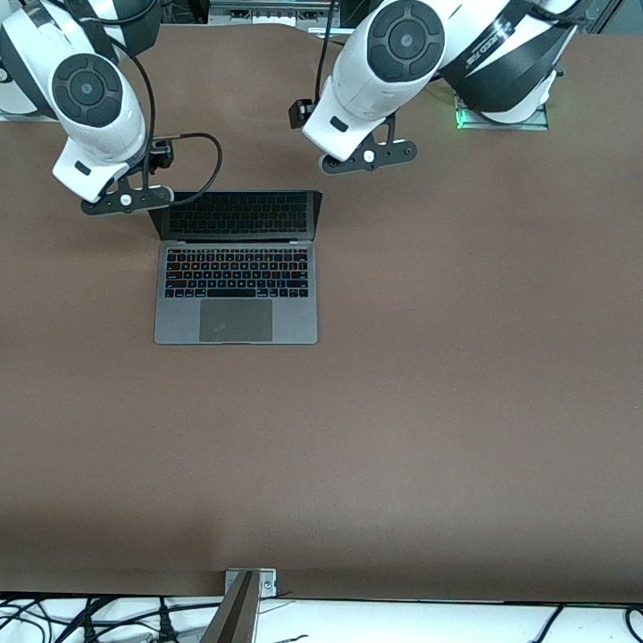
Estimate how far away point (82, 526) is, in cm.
98.8
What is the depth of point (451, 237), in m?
1.164
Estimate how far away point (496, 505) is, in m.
1.000
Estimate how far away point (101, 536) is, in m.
0.983
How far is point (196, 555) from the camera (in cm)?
96.9
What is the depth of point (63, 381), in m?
1.068
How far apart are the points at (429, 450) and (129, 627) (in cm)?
57.9
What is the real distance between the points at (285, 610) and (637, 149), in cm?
116.1
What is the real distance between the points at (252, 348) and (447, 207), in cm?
49.8
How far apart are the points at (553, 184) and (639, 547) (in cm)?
70.1
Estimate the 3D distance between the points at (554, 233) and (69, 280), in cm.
96.4
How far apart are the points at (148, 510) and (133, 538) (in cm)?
5.1
